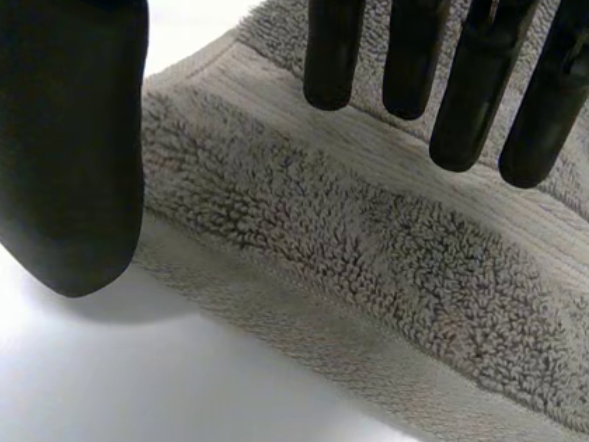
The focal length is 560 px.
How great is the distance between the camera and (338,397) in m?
0.12

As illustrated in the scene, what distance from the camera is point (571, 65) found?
10.9cm

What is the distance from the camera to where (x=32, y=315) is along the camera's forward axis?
12.2 centimetres

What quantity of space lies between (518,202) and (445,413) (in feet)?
0.27

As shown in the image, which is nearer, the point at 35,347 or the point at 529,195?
the point at 35,347

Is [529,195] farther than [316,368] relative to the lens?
Yes

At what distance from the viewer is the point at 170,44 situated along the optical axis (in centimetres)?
18.8

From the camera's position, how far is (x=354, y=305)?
0.448ft

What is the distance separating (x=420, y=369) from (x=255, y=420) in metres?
0.04

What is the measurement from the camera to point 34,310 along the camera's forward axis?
0.12 m

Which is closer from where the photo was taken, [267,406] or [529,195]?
[267,406]

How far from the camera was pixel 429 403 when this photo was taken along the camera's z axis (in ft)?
0.42

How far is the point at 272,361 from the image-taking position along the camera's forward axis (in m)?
0.13

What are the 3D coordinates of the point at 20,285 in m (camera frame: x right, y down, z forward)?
(-0.061, 0.014, 0.126)

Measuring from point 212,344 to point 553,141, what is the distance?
9.1cm

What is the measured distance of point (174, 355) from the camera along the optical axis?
123mm

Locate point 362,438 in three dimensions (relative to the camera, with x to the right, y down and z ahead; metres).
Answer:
(0.015, 0.048, 0.120)

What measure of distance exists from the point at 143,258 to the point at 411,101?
3.42 inches

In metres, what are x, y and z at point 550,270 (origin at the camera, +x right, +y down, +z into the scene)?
(0.077, 0.015, 0.161)

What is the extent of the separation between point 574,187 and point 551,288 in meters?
0.05
